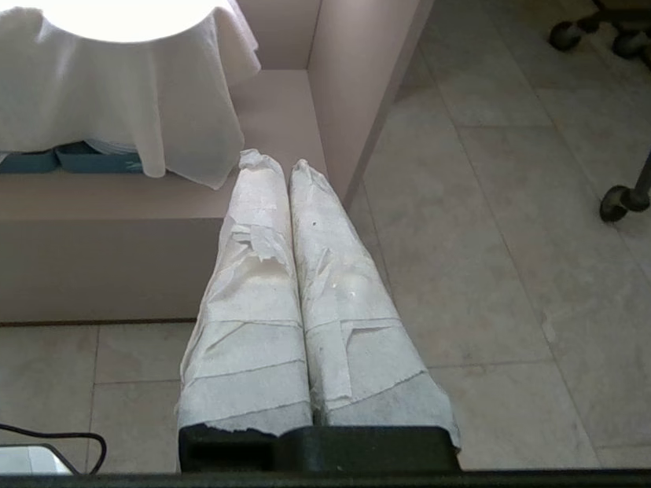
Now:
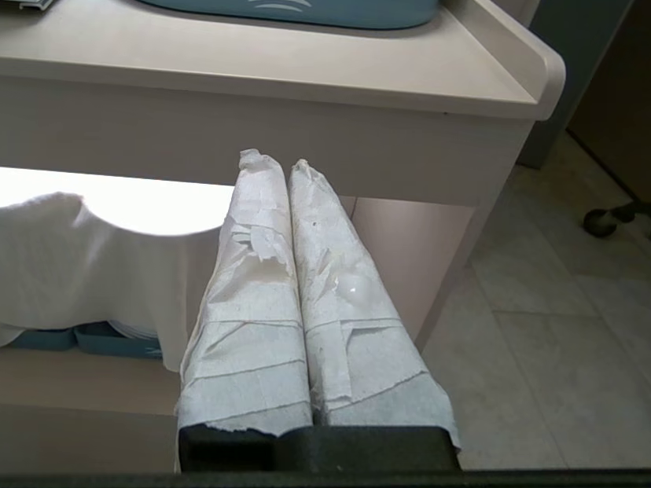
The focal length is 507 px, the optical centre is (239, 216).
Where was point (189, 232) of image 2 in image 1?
[155, 38]
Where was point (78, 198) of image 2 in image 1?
[37, 12]
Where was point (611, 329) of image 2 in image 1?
[562, 136]
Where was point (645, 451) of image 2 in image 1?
[577, 236]
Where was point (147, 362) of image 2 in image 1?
[128, 176]
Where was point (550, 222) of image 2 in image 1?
[517, 38]
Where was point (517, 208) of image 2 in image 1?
[485, 25]
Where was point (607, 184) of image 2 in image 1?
out of view
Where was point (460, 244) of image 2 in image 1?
[411, 21]
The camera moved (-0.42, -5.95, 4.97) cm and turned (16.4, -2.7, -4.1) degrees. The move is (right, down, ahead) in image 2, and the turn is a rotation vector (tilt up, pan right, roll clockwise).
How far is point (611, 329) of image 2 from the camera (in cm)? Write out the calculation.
Match in image 1: (562, 136)
Lens distortion: too large to triangulate
Depth ≈ 138.9 cm
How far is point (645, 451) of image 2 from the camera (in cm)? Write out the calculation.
Match in image 1: (577, 236)
Lens distortion: too large to triangulate
Depth ≈ 115.2 cm
